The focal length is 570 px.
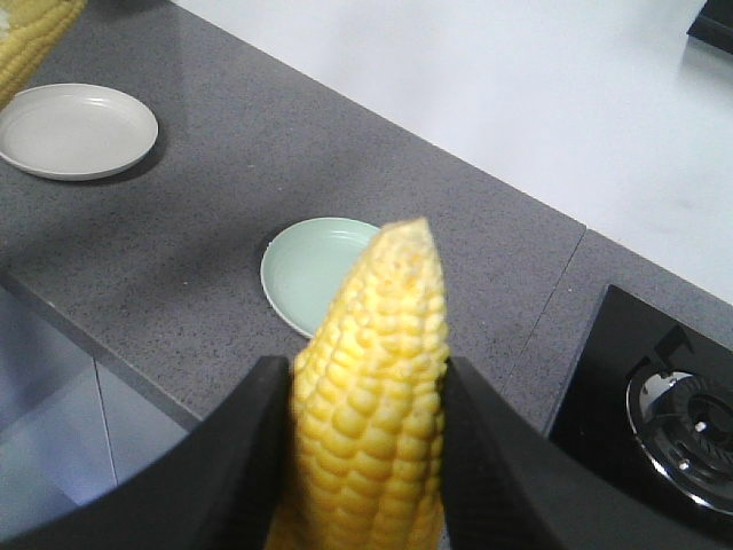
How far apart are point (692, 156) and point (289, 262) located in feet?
1.779

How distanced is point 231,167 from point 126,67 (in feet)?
0.913

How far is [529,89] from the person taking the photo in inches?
32.06

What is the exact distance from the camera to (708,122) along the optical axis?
71.7 centimetres

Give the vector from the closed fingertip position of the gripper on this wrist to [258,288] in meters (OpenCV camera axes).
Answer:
(-0.125, 0.007, 0.525)

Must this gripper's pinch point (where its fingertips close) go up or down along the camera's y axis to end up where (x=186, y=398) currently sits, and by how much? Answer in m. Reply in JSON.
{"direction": "down", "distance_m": 0.105}

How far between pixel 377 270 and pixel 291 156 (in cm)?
73.9

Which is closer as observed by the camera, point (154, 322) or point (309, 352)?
point (309, 352)

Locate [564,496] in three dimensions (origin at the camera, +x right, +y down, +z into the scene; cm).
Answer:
(2.4, 3.0, 7.0)

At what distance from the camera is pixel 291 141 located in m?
0.858

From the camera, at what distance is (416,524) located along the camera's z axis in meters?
0.114

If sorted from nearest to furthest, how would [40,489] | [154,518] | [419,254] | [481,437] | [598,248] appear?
[154,518] < [481,437] < [419,254] < [598,248] < [40,489]

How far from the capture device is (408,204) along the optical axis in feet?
2.674

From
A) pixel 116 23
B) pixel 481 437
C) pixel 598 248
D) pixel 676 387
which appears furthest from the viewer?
pixel 116 23

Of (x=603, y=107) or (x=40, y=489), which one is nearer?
(x=603, y=107)

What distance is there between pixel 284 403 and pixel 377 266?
0.033 meters

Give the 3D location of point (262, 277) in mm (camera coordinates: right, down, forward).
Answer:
(-115, 24, 620)

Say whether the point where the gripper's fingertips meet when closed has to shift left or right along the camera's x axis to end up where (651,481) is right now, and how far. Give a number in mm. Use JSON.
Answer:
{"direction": "right", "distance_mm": 288}

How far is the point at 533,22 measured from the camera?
2.506 ft

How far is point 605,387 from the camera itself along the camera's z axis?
0.654 m

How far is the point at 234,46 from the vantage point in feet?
3.322

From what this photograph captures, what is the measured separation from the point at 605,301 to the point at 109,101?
2.400ft

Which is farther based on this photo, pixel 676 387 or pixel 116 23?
pixel 116 23

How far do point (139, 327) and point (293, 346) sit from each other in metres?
0.158

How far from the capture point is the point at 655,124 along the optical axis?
752mm

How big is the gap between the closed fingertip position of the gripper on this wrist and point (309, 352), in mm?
16

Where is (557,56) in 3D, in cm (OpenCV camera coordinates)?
(25.6, -27.0, 77.2)
